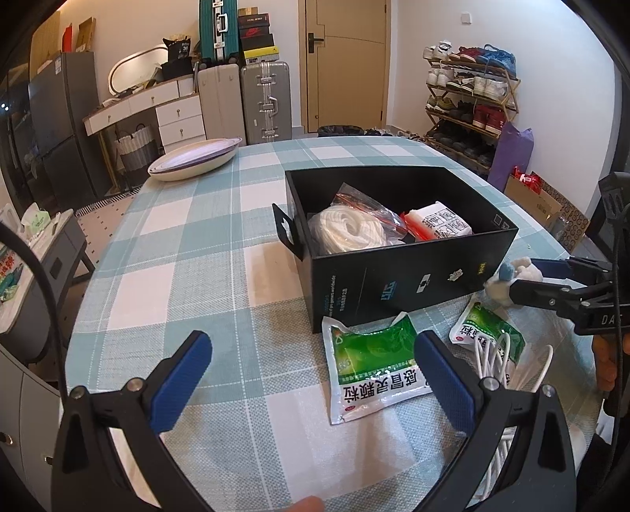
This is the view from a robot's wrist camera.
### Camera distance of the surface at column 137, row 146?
Looks like 130.3 centimeters.

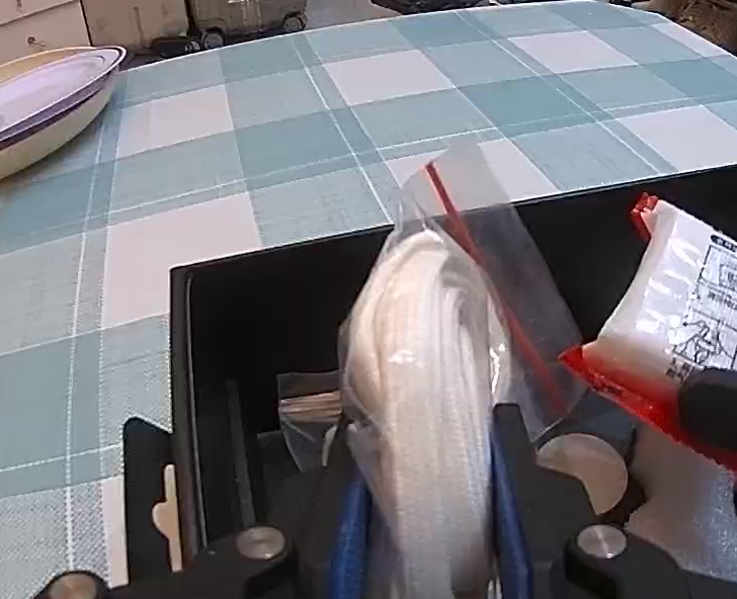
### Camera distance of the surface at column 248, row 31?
Looks like 165.9 centimeters.

